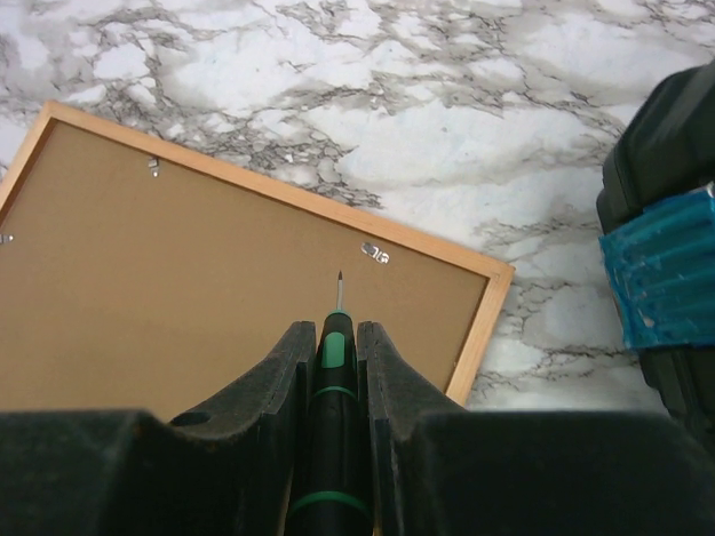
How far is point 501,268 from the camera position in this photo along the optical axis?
0.317m

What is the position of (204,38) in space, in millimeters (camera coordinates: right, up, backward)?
(-143, 215, -418)

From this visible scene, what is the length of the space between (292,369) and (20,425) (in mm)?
67

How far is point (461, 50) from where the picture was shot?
377mm

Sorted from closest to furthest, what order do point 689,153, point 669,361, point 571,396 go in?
point 689,153 → point 669,361 → point 571,396

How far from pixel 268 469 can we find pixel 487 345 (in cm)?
28.6

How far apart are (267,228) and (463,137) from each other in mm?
173

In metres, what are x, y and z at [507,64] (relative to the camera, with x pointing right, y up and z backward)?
(0.123, 0.167, -0.368)

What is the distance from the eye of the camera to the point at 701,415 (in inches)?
8.02

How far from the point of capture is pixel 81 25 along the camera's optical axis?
443 mm

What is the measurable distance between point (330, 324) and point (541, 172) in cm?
26.3

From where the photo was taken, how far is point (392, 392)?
0.280ft

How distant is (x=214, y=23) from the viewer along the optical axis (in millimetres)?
420

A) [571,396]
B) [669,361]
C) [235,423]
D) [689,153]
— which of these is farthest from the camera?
[571,396]

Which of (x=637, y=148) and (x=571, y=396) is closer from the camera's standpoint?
(x=637, y=148)

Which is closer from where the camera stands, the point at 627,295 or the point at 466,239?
the point at 627,295

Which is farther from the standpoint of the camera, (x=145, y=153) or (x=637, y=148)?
(x=145, y=153)

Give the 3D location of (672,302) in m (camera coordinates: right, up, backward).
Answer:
(0.147, -0.016, -0.208)

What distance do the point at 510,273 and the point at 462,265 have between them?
3.4 centimetres

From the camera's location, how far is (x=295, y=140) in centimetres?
38.2

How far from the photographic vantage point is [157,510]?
1.37 inches

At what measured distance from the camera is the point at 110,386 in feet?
1.152

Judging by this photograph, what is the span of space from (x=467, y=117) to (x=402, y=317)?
0.563 ft
